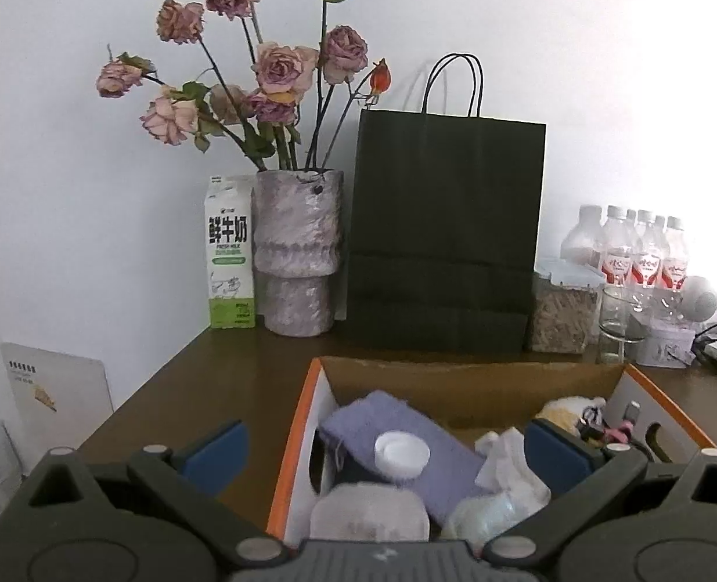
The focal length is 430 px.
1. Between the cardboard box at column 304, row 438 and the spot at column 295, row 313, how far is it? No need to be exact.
Just about 0.35 m.
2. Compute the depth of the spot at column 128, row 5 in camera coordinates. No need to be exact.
It's about 0.63 m away.
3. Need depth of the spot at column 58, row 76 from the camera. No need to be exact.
Around 0.68 m.
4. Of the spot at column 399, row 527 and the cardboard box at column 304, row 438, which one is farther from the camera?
Looks like the cardboard box at column 304, row 438.
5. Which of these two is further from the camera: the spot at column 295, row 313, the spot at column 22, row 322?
The spot at column 22, row 322 is more distant.
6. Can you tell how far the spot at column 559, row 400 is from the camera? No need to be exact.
It's roughly 0.38 m from the lens.
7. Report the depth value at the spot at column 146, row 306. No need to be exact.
Around 0.79 m.
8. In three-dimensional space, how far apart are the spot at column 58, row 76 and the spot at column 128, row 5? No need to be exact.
Best guess: 0.22 m.
